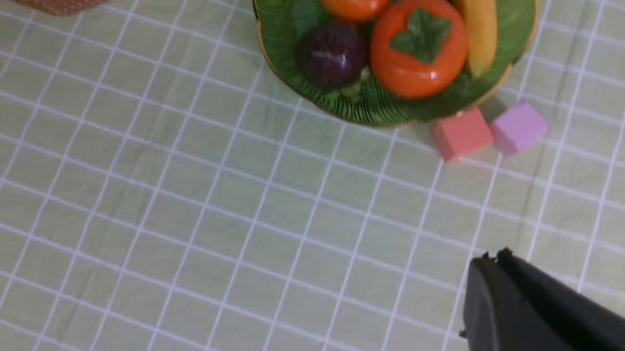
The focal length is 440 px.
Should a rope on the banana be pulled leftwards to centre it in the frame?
yes
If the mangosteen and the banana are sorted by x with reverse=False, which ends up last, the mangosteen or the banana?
the banana
